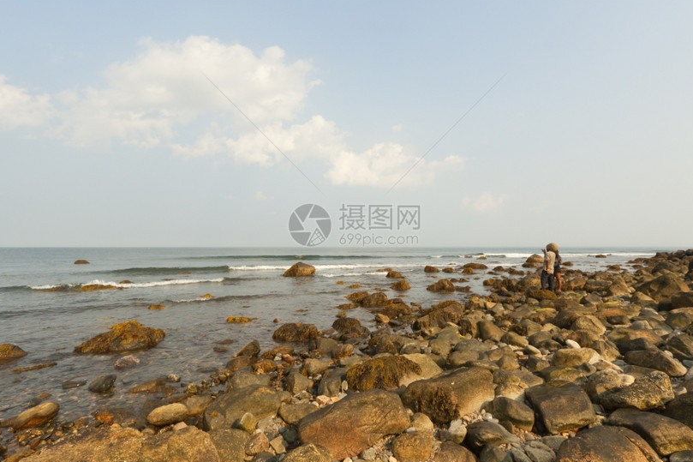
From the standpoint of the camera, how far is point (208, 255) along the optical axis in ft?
223

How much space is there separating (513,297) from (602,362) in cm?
1150

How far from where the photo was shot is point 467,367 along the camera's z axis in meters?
6.30

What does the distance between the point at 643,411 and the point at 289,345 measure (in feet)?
28.0

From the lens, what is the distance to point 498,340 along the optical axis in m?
9.37

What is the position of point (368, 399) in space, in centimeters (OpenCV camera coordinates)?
(31, 232, 469)

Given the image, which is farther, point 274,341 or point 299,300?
point 299,300

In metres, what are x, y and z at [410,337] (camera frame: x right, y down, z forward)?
(2.05, 3.41, 10.88)

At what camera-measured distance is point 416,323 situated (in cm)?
1181

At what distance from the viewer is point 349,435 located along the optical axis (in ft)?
14.1

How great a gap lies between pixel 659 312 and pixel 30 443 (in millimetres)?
17490

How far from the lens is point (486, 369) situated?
609 cm

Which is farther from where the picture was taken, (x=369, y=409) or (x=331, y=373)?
(x=331, y=373)

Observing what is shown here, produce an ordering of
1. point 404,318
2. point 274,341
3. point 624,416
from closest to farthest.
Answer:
1. point 624,416
2. point 274,341
3. point 404,318

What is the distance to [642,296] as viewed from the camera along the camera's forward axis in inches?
537

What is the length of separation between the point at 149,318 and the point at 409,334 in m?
10.7

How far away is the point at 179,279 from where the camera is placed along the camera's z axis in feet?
93.6

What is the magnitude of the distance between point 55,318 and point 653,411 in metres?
19.1

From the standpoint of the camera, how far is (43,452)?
12.1ft

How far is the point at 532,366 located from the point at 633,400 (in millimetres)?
2551

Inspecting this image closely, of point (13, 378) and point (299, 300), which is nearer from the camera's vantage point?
point (13, 378)

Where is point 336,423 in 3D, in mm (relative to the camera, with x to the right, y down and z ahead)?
(-130, 2478, 4426)

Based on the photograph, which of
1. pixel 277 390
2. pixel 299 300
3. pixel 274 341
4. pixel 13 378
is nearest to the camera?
pixel 277 390
